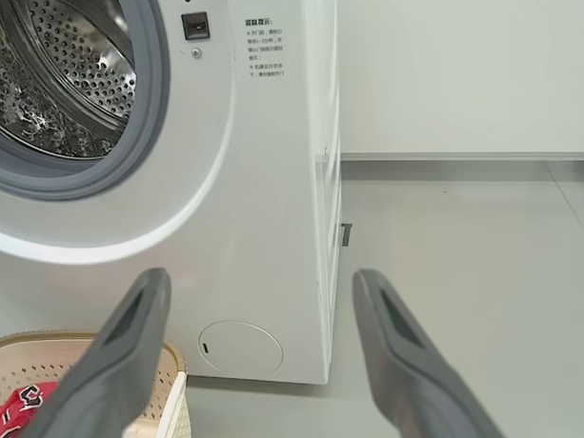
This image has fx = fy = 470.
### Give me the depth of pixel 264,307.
51.7 cm

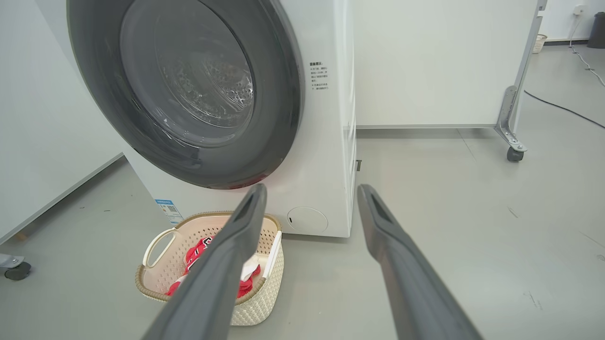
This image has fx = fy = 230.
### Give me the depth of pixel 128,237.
77.1 cm

